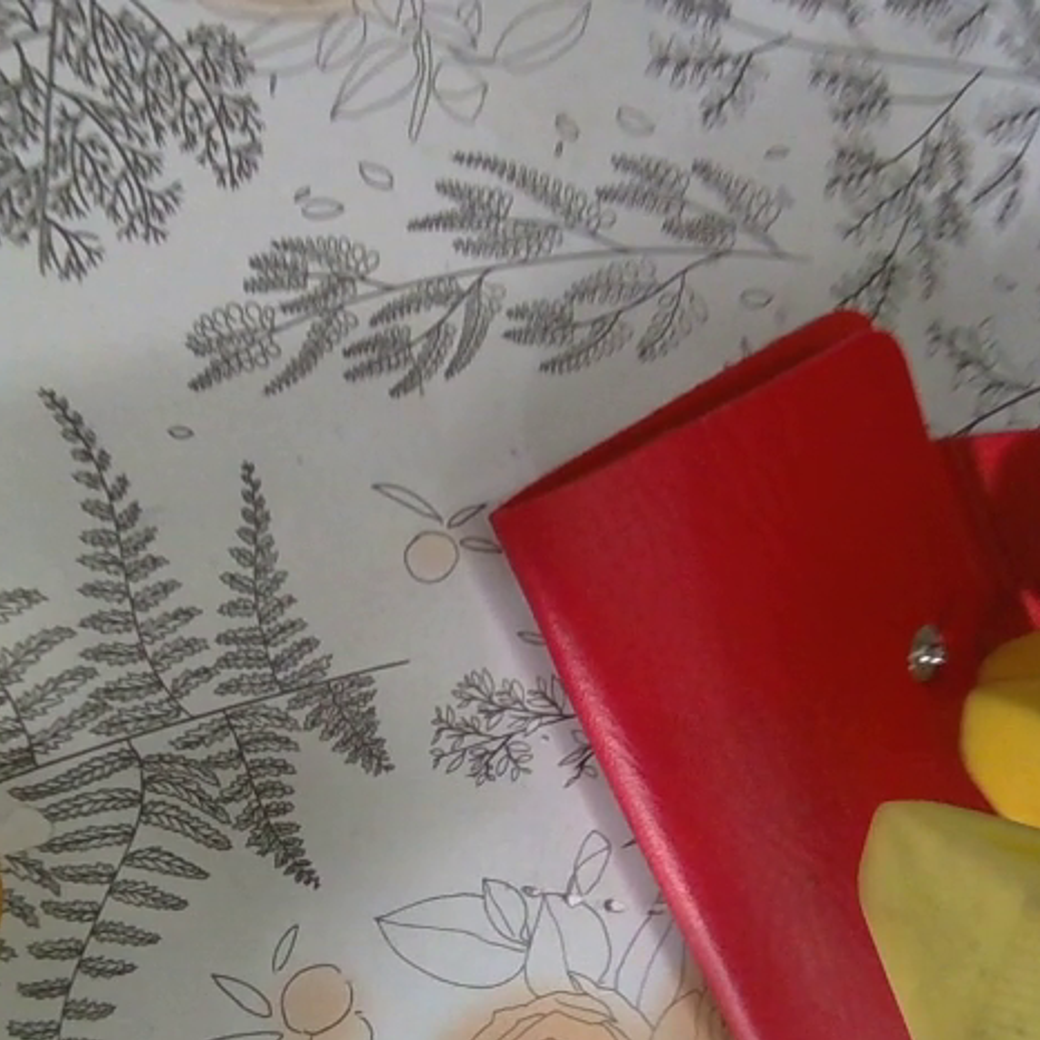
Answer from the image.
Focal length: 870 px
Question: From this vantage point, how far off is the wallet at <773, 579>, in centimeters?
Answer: About 13.2 cm.

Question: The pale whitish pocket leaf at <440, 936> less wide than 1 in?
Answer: Yes.

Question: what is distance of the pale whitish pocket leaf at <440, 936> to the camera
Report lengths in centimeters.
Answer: About 13.2 cm.

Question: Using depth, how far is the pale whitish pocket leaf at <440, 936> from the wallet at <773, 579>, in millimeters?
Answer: About 74 mm.

